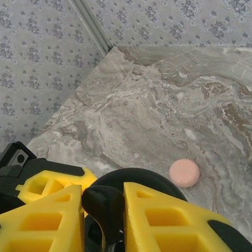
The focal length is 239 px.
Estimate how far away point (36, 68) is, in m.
0.767
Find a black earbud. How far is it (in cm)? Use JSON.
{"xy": [103, 205], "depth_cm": 8.2}
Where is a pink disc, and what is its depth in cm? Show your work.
Location: (184, 172)
Opposite edges: (169, 173), (199, 173)
Apparent size = 199 - 169 = 30 px
Real size ≈ 4.8 cm
Distance = focal length · real size / apparent size = 239 · 4.8 / 30 = 38.2 cm
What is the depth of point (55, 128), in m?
0.706
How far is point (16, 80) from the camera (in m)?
0.732
